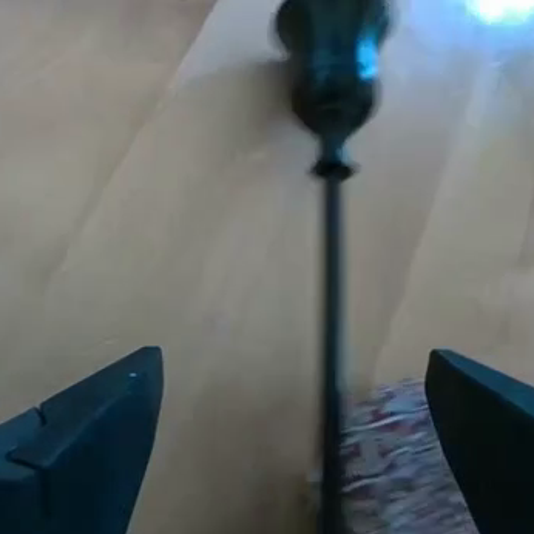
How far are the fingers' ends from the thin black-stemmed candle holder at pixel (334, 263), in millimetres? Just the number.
30
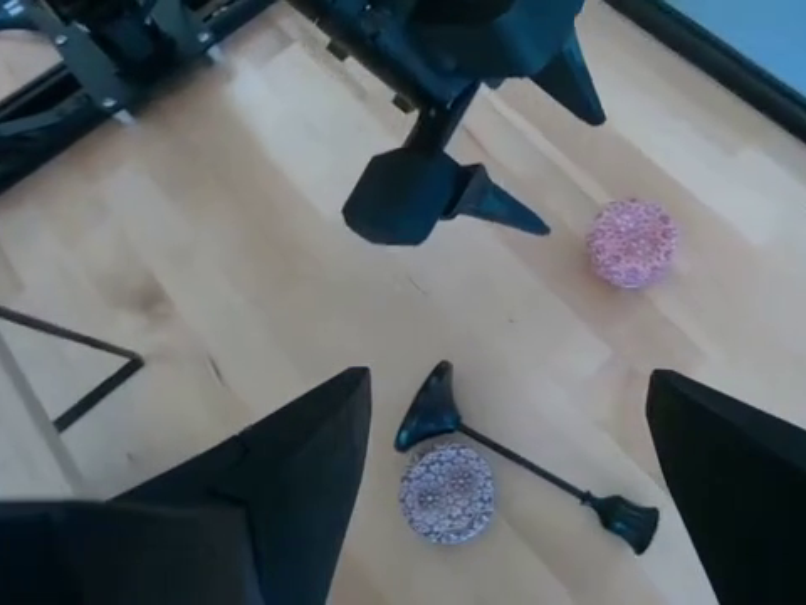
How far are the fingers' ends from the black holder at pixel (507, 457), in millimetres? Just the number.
292
